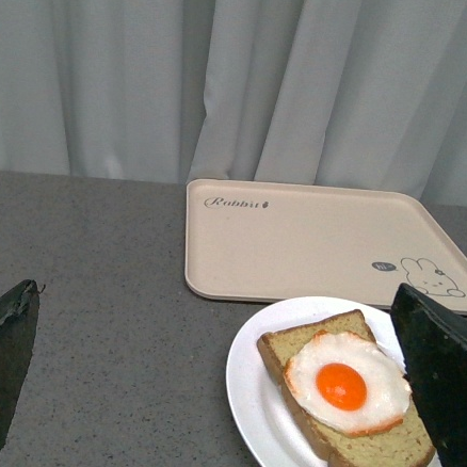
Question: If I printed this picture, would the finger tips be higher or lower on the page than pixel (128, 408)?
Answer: higher

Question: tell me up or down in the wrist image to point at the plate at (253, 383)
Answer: down

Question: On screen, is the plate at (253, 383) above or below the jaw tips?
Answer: below

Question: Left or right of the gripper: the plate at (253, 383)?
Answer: right

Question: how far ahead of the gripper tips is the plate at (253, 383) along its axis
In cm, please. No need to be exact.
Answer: 17 centimetres

